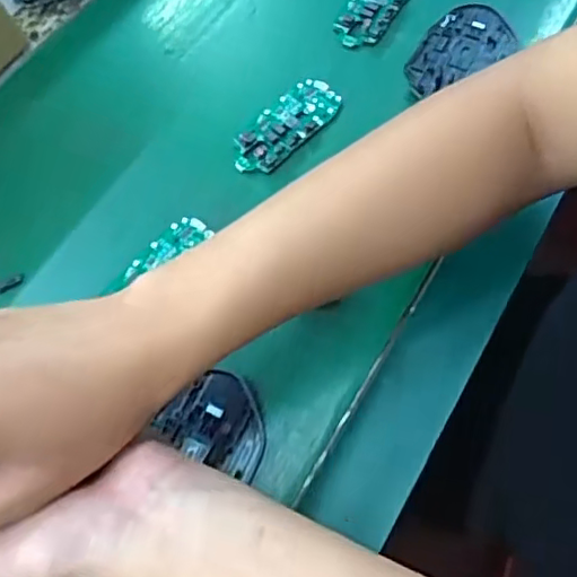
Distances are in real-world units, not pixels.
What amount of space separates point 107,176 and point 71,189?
1.20 inches

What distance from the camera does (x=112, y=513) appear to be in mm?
327

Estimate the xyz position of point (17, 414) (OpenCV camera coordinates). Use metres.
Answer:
(-0.113, 0.048, 0.302)

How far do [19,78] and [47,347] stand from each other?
307 millimetres

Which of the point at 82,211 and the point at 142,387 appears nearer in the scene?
the point at 142,387

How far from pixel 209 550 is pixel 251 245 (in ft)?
0.445

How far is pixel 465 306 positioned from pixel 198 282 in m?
0.194

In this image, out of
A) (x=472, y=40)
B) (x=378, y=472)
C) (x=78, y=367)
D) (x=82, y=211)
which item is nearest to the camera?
(x=78, y=367)

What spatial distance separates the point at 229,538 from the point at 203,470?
3.5cm

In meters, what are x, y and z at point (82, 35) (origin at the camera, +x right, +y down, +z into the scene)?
(-0.179, -0.222, 0.544)

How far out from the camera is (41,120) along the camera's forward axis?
53.4 cm

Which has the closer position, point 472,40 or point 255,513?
point 255,513

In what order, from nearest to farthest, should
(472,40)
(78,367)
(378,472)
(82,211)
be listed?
(78,367) → (378,472) → (472,40) → (82,211)

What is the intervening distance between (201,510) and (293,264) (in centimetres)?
11.8

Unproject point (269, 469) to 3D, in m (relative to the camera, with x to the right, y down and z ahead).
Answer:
(-0.010, 0.102, 0.424)

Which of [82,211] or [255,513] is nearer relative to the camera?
[255,513]

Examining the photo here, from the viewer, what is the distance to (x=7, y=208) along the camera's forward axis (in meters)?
0.549

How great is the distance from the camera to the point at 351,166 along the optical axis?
336mm

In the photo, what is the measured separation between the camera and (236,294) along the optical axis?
335 mm

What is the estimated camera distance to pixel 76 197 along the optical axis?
55.6 centimetres

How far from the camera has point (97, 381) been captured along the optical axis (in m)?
0.317

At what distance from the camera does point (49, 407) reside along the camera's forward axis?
308 millimetres

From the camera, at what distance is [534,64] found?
0.314m
